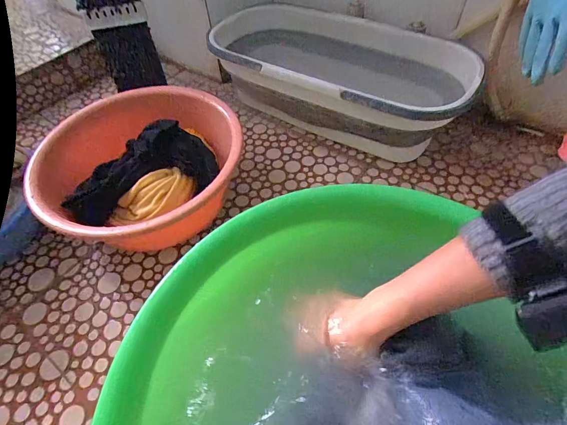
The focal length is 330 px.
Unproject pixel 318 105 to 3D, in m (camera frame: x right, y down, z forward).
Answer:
(0.066, -0.201, 0.626)

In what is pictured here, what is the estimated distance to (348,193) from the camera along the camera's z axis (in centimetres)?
42.1

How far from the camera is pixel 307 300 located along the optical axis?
38.9 centimetres

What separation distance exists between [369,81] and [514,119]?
1.099 ft

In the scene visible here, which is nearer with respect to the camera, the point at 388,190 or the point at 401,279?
the point at 401,279

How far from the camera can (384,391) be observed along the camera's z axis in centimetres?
32.8

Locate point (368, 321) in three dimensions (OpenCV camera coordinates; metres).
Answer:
(0.087, 0.111, 0.339)

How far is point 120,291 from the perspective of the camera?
0.542 m

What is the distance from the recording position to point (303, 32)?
81.8cm

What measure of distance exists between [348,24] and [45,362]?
2.831 feet

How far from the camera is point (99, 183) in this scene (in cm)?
57.5

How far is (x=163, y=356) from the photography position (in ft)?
1.112

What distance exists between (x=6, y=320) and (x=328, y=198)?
53.5 centimetres

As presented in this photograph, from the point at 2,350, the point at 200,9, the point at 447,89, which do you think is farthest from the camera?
the point at 200,9

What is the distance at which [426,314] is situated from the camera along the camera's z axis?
0.318 meters

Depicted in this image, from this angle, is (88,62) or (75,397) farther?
(88,62)

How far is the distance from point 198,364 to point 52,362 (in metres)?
0.291

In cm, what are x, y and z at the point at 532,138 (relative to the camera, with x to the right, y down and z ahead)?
(54.4, -16.1, 72.5)

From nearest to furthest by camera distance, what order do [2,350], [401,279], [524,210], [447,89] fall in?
[524,210] → [401,279] → [2,350] → [447,89]

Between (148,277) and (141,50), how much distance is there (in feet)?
1.687

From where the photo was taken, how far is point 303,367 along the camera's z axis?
0.346 metres

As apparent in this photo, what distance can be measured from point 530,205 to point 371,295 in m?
0.171

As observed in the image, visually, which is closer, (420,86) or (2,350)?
(2,350)
